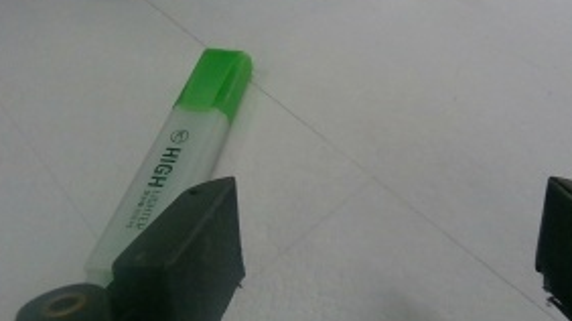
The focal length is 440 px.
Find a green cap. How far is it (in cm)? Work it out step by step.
Pixel: (218, 82)
Opposite edges: (192, 72), (241, 92)
Size in pixels = √((241 - 192)² + (92 - 72)²) = 53 px
Real size ≈ 2.3 cm
Depth = focal length · real size / size in pixels = 440 · 2.3 / 53 = 19.1 cm
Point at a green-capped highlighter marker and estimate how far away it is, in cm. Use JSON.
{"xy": [179, 163], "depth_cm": 16.3}
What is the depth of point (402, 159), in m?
0.185
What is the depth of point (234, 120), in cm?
19.7
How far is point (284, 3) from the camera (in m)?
0.252
